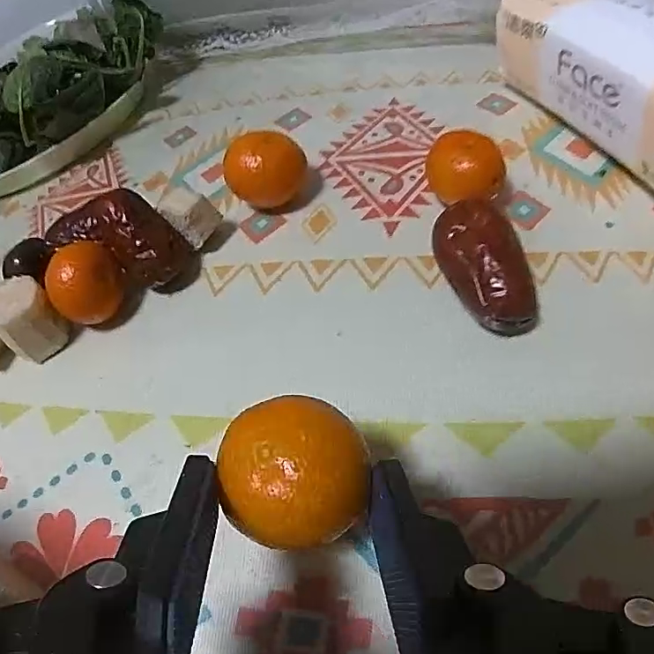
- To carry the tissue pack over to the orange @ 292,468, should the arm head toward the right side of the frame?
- No.
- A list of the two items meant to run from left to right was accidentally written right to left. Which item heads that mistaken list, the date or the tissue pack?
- The tissue pack.
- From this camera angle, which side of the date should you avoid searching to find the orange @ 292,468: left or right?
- Right.
